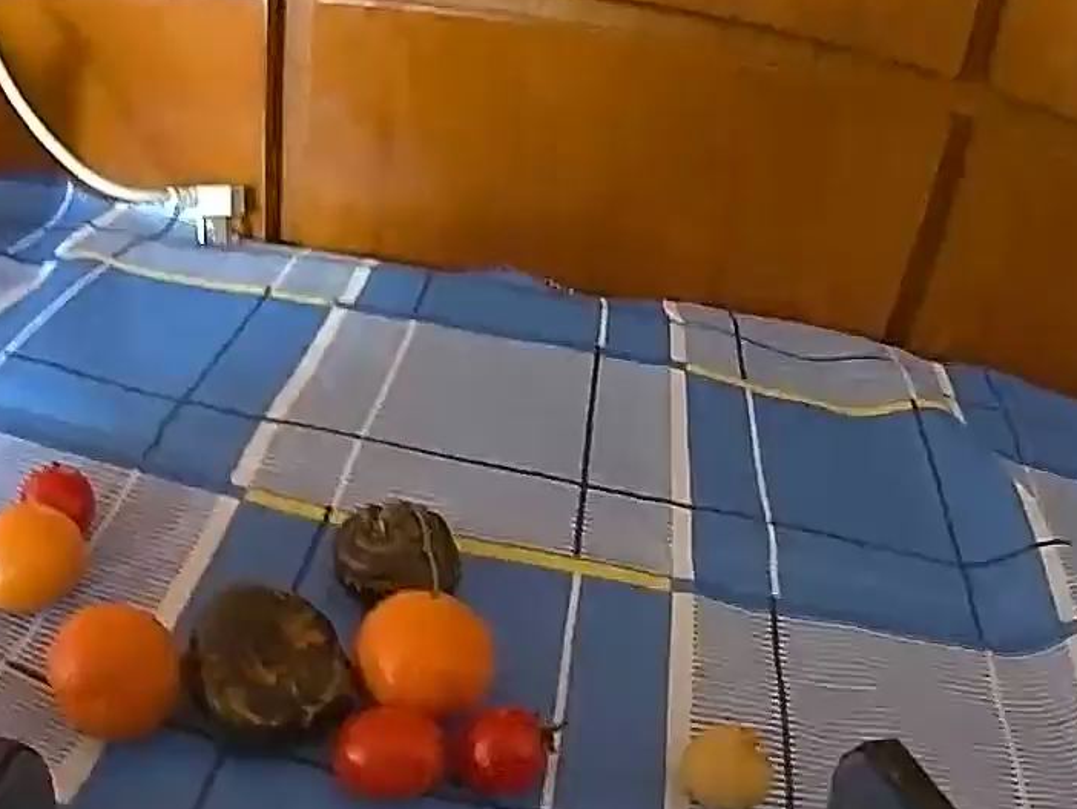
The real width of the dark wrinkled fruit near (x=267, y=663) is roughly 1.8 in.
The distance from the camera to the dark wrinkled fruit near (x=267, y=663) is 10.5 in.
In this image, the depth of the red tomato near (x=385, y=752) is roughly 10.0 in.
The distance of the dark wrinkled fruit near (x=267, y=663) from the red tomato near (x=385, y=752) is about 1.7 in.
